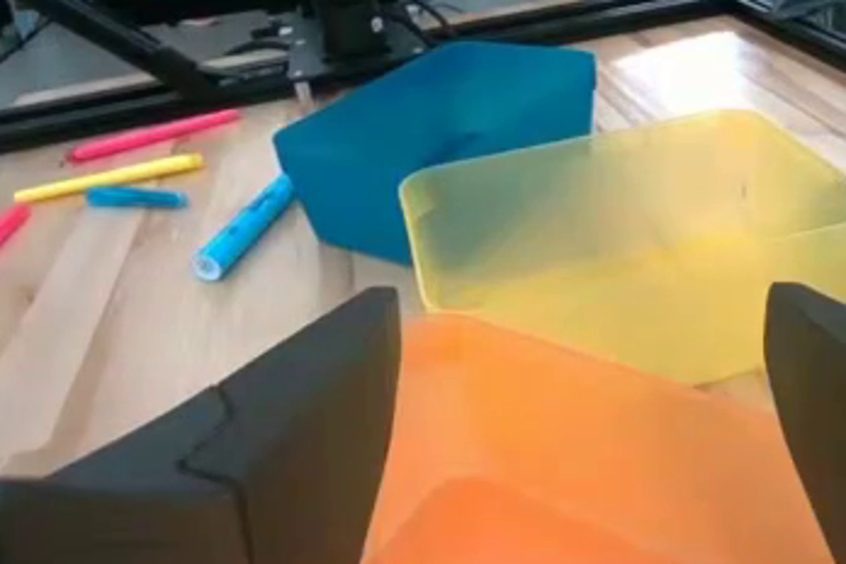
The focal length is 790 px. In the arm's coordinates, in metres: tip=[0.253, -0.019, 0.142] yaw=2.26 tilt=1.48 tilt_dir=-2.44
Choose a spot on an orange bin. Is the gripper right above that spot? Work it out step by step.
Orange bin: at (594, 492)
Where the gripper would land: below the picture
Gap right in the picture ~ -0.001 m
Gap up in the picture ~ 0.115 m
Picture right, in the arm's axes = (cos(yaw), sin(yaw)) = (cos(2.26), sin(2.26)) = (-0.636, 0.772)
Picture up, in the arm's axes = (-sin(yaw), cos(yaw)) = (-0.772, -0.636)
Move = gap right * picture right + gap up * picture up = -0.001 * (-0.636, 0.772) + 0.115 * (-0.772, -0.636) = (-0.088, -0.074) m
Goal = tip + move = (0.253, -0.019) + (-0.088, -0.074) = (0.165, -0.093) m
Distance to move = sqrt((-0.088)**2 + (-0.074)**2) = 0.115 m
Lined up (within 0.02 m)? 0.115 >= 0.02, so no
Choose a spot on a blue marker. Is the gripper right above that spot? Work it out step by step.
Blue marker: at (241, 234)
Where the gripper would land: below the picture
Gap right in the picture ~ -0.193 m
Gap up in the picture ~ 0.318 m
Picture right, in the arm's axes = (cos(yaw), sin(yaw)) = (cos(2.26), sin(2.26)) = (-0.636, 0.772)
Picture up, in the arm's axes = (-sin(yaw), cos(yaw)) = (-0.772, -0.636)
Move = gap right * picture right + gap up * picture up = -0.193 * (-0.636, 0.772) + 0.318 * (-0.772, -0.636) = (-0.123, -0.351) m
Goal = tip + move = (0.253, -0.019) + (-0.123, -0.351) = (0.130, -0.370) m
Distance to move = sqrt((-0.123)**2 + (-0.351)**2) = 0.372 m
Lined up (within 0.02 m)? 0.372 >= 0.02, so no
